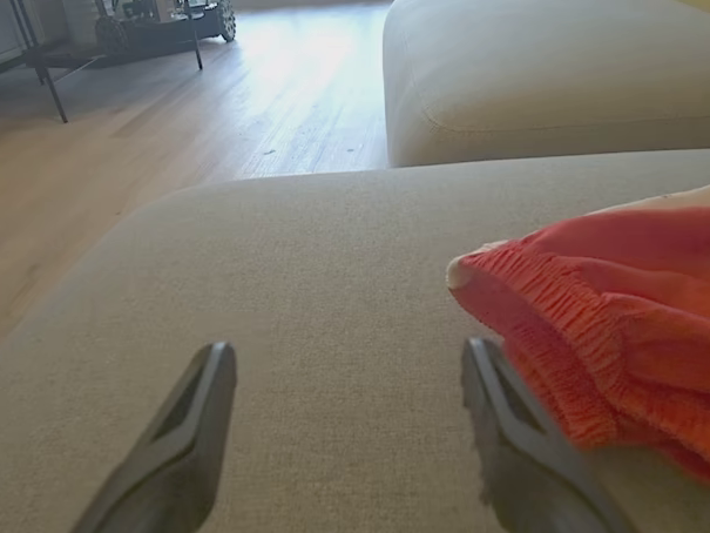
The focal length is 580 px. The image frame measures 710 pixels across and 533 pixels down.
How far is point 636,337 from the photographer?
197mm

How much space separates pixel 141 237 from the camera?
0.440m

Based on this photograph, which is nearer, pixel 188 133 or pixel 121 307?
pixel 121 307

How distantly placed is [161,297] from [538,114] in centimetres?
49.7

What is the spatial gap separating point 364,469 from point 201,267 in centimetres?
20.0

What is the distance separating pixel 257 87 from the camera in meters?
2.244

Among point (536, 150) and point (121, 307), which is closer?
point (121, 307)

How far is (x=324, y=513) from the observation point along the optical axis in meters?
0.210

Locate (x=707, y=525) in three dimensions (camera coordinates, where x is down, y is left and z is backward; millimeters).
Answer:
(89, -122, -191)

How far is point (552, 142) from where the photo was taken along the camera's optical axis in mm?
661

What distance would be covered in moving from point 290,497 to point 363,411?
50mm

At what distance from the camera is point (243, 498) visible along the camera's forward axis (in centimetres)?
21.8

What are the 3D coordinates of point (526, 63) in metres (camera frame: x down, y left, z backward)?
(-0.267, -0.226, -0.780)

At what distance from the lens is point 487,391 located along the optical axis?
0.289 feet

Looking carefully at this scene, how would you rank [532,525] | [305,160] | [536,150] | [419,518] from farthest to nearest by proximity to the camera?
[305,160]
[536,150]
[419,518]
[532,525]

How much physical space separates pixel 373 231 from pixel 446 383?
150 millimetres

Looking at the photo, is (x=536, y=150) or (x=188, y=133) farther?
(x=188, y=133)

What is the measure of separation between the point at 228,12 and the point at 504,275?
3209 millimetres

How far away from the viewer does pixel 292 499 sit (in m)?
0.215

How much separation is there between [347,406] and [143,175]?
1.492 meters

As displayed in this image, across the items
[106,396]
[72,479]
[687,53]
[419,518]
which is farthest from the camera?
[687,53]

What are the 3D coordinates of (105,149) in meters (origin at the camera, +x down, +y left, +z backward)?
(-0.357, 0.766, -1.767)

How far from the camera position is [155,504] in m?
0.070
